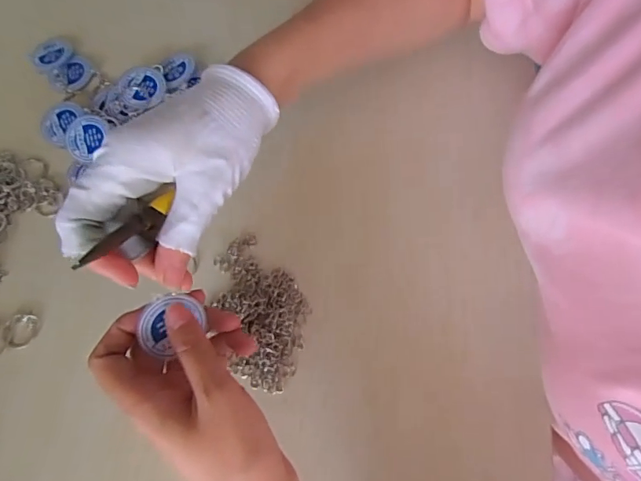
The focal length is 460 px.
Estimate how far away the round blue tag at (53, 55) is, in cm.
40.6
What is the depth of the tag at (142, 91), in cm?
37.8
